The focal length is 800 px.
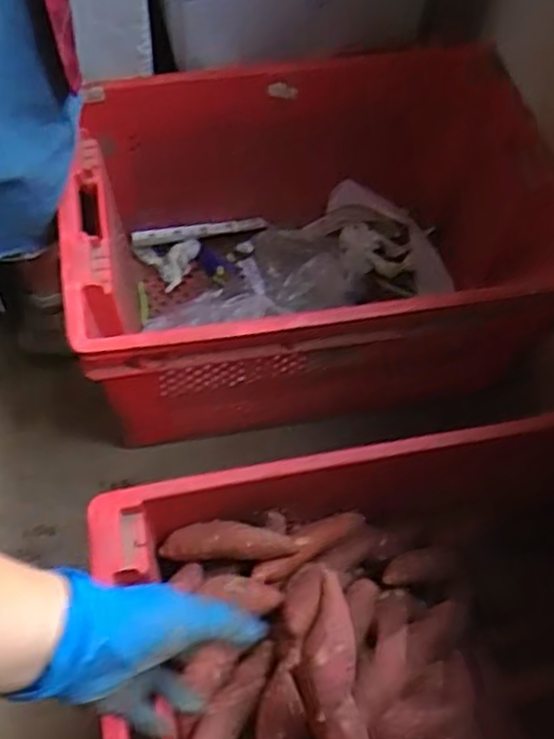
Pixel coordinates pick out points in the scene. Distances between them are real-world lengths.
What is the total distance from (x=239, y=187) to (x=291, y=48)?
25.2cm

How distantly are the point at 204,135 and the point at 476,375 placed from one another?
1.693 ft

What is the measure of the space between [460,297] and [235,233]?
1.555 feet

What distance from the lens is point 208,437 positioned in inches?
44.90

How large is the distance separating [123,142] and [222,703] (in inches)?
29.11

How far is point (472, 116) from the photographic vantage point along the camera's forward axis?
1209 millimetres

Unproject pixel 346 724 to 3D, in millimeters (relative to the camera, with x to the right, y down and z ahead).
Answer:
(57, 291, 671)

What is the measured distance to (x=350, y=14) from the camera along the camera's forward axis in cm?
122.8

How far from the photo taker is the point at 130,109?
107.3 centimetres

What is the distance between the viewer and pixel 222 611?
48.1cm

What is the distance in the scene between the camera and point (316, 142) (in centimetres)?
119.1

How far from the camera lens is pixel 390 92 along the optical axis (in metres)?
1.156

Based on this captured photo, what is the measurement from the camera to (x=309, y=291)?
116.4 cm

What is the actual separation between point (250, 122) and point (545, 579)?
28.46 inches

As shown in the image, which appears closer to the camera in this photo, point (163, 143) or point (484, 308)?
point (484, 308)

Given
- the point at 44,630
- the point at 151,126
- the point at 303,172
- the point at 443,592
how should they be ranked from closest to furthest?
the point at 44,630
the point at 443,592
the point at 151,126
the point at 303,172

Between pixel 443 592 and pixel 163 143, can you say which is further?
pixel 163 143

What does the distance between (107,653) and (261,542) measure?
406 mm

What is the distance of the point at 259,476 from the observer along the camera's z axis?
2.597 feet

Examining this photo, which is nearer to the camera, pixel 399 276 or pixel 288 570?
pixel 288 570

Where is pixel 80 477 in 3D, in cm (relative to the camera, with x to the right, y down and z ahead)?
(-27.3, 14.9, 111.4)

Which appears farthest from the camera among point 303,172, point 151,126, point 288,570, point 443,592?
point 303,172

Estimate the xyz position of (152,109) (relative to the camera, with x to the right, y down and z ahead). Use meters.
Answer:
(-0.172, -0.359, 1.081)
